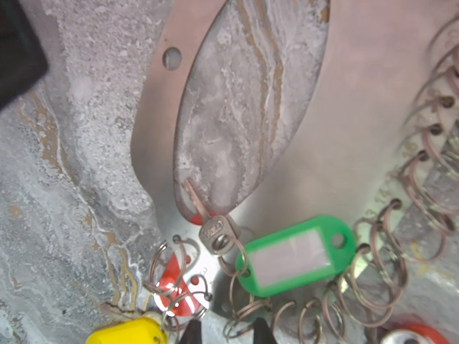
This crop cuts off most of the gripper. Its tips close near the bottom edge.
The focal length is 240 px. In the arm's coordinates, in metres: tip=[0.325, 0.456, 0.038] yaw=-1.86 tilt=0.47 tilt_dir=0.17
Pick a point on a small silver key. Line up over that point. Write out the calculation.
Small silver key: pixel (217, 230)
Spot straight below the gripper: (230, 310)
Error right in the image ≈ -0.006 m
Error up in the image ≈ 0.035 m
Image right, in the arm's axes = (cos(yaw), sin(yaw)) = (cos(-1.86), sin(-1.86)) = (-0.285, -0.958)
Image up, in the arm's axes = (-sin(yaw), cos(yaw)) = (0.958, -0.285)
Move = error right × image right + error up × image up = -0.006 × (-0.285, -0.958) + 0.035 × (0.958, -0.285) = (0.035, -0.004) m
Goal = tip + move = (0.325, 0.456) + (0.035, -0.004) = (0.360, 0.452) m
Length of the move = √(0.035² + (-0.004)²) = 0.035 m
Lined up before the move (within 0.02 m)? 0.035 ≥ 0.02, so no
